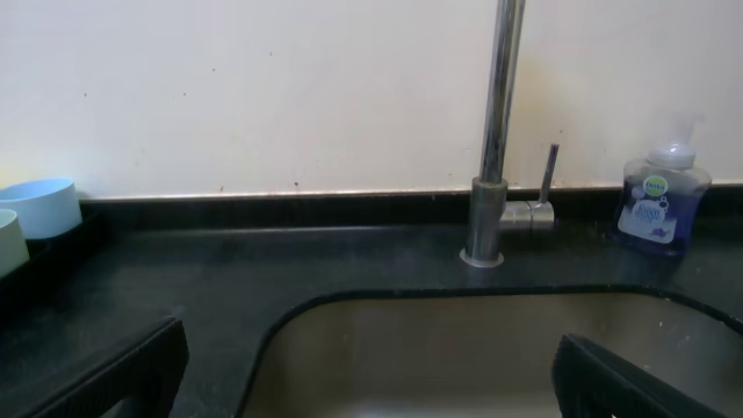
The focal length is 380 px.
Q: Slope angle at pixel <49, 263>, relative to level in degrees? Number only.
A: 86
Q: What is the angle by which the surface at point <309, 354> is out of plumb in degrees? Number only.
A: 17
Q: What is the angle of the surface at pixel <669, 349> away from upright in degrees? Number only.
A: 46
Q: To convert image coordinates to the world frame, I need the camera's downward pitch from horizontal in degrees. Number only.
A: 26
